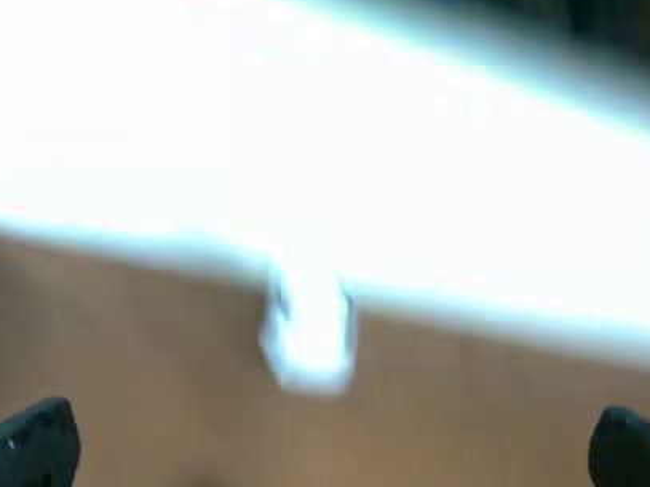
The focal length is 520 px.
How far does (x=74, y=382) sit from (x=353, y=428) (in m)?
0.32

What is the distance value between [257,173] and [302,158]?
2.10 inches

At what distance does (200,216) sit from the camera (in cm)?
62.1

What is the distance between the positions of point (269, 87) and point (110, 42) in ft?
0.47

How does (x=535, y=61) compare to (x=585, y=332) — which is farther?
(x=585, y=332)

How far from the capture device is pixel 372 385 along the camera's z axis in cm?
66.5

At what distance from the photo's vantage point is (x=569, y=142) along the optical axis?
555 millimetres

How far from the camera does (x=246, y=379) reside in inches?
24.13

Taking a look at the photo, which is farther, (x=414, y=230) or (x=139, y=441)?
(x=414, y=230)

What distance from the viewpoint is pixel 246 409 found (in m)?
0.59

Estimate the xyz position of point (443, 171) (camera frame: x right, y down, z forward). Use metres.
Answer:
(0.132, -0.080, 0.578)

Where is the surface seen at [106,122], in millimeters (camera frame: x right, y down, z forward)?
(-218, -121, 520)

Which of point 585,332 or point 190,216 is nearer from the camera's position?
point 190,216

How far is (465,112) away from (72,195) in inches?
17.31

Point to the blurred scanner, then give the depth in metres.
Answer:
(309, 331), 0.603 metres

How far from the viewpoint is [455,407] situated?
0.69 meters

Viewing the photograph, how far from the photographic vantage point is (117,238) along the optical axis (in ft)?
2.12

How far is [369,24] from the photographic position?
1.520 feet
